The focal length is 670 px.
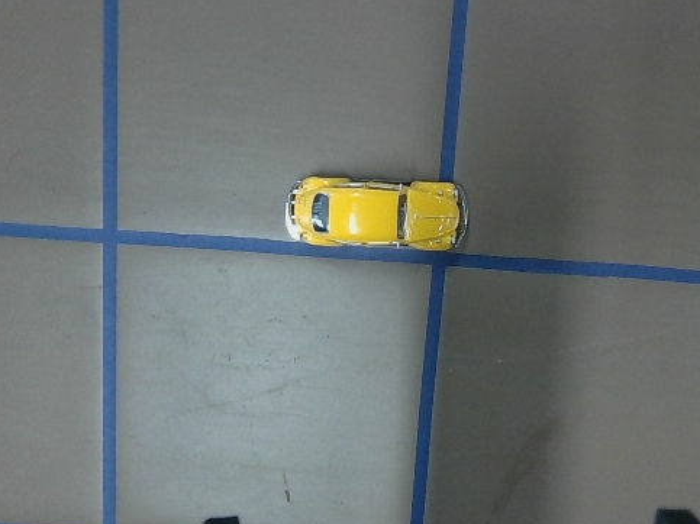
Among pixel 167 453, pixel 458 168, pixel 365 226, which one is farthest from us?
pixel 167 453

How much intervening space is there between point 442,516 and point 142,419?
0.243 metres

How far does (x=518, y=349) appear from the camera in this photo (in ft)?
1.619

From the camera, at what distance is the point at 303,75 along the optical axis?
0.477 meters

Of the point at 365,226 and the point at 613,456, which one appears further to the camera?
the point at 613,456

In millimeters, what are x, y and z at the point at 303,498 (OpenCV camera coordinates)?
(-36, 184, 519)

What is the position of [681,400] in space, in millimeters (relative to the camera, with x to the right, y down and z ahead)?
(251, 105, 491)

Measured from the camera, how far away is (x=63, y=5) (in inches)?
18.88

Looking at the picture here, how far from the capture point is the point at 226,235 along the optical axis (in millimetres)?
495

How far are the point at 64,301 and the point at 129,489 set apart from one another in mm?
154

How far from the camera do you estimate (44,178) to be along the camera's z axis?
1.630ft

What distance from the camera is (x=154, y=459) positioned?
521 millimetres

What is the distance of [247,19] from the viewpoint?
474 millimetres

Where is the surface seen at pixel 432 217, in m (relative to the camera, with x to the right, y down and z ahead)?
(0.056, -0.030, 0.456)

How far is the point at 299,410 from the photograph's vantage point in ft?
1.671

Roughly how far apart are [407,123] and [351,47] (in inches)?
2.55

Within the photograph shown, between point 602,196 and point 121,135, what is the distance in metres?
0.345

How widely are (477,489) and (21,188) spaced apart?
405 mm

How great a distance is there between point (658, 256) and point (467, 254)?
0.140 meters

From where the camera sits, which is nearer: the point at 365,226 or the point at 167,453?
the point at 365,226

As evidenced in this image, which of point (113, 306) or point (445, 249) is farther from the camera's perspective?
point (113, 306)

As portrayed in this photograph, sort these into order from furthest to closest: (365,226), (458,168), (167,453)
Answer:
(167,453) → (458,168) → (365,226)

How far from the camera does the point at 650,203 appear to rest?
474 millimetres
